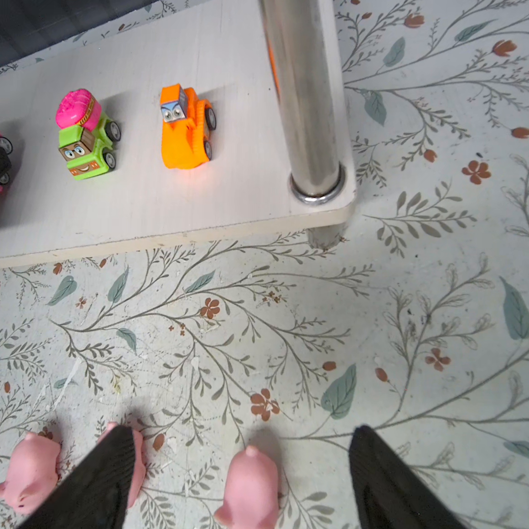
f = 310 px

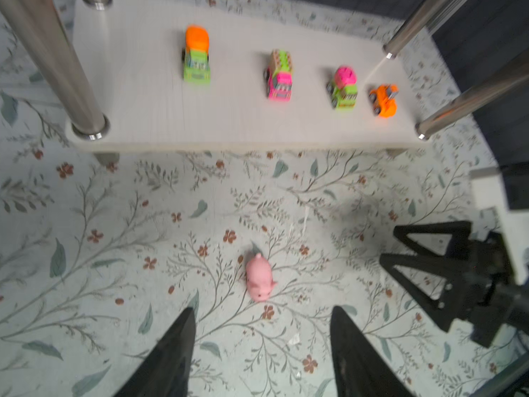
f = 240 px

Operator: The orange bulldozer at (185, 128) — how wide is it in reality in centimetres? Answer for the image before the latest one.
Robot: 3.5 cm
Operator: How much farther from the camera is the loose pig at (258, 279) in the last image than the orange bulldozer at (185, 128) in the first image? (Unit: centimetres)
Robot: 9.0 cm
